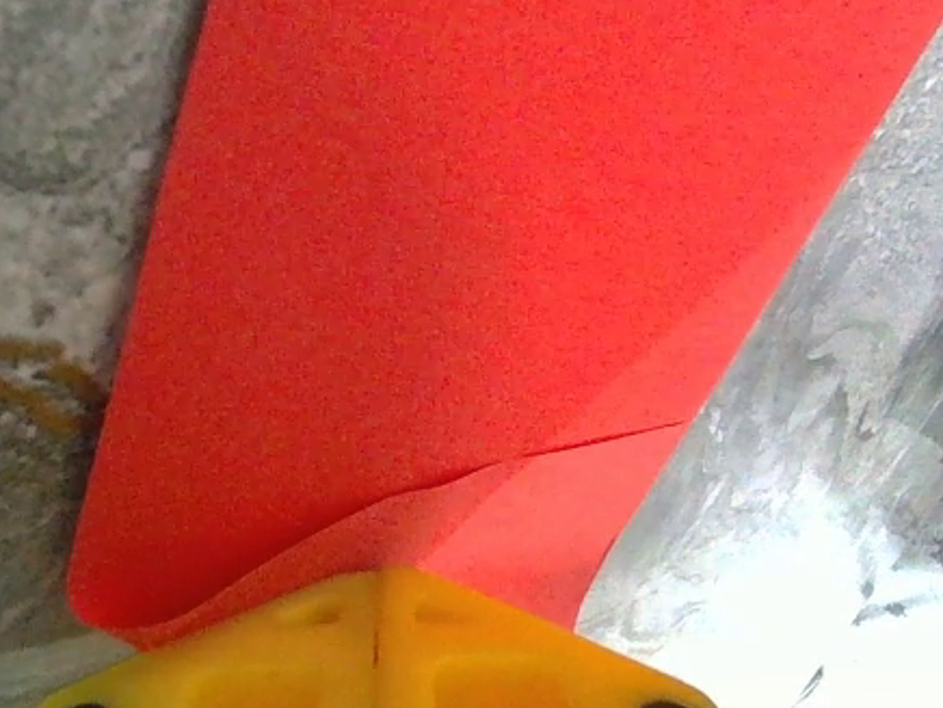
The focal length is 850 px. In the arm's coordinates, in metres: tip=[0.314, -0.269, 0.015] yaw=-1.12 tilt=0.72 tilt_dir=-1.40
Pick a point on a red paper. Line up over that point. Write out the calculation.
Red paper: pixel (554, 48)
Going straight down, the gripper lands at: (359, 608)
Offset right in the picture: about 0.019 m
Offset up in the picture: about 0.060 m
Picture right, in the arm's axes = (cos(yaw), sin(yaw)) = (cos(-1.12), sin(-1.12)) = (0.436, -0.900)
Picture up, in the arm's axes = (-sin(yaw), cos(yaw)) = (0.900, 0.436)
Move = offset right * picture right + offset up * picture up = 0.019 * (0.436, -0.900) + 0.060 * (0.900, 0.436) = (0.062, 0.009) m
New position = tip + move = (0.314, -0.269) + (0.062, 0.009) = (0.376, -0.260) m
Distance to move = sqrt(0.062^2 + 0.009^2) = 0.063 m
Lined up before the move (within 0.02 m)? 0.063 >= 0.02, so no
